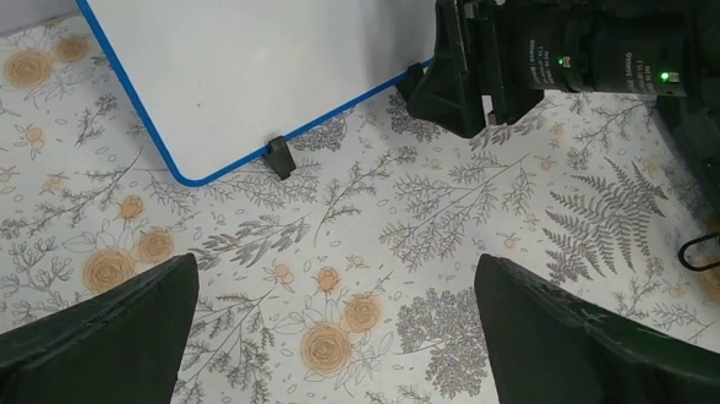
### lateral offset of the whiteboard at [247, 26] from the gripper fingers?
66mm to the left, roughly.

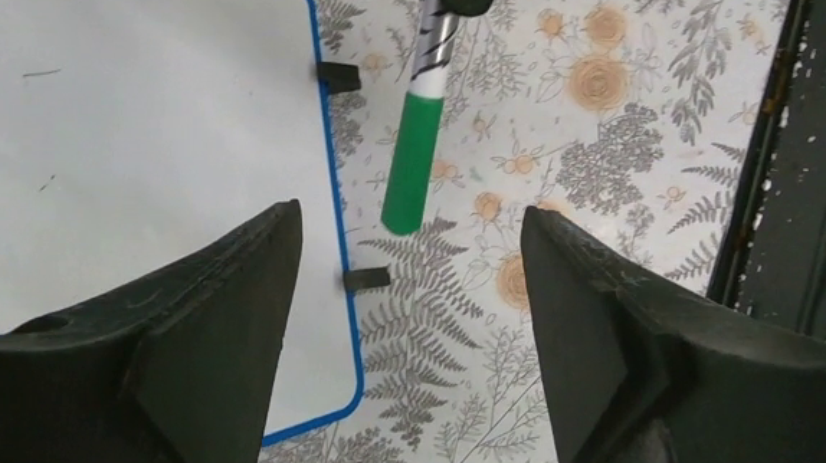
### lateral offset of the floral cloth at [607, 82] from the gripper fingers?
138mm to the right, roughly.

